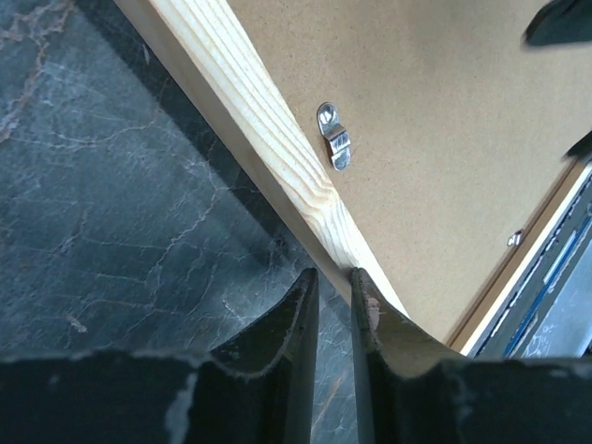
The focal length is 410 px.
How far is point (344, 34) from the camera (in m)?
0.121
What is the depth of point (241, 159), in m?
0.116
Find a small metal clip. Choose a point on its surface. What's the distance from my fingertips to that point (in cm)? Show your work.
Where the fingertips would meet: at (332, 276), depth ≈ 14.9 cm
Small metal clip: at (335, 136), depth ≈ 12.9 cm
Forward = object depth - fingertip depth = 12.9 - 14.9 = -2.0 cm
Right of the fingertips ≈ 0.1 cm
Down from the fingertips ≈ -4.7 cm
Total distance = √(forward² + right² + down²) = √((-2.0)² + 0.1² + (-4.7)²) = 5.1 cm
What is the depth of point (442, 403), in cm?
3.2
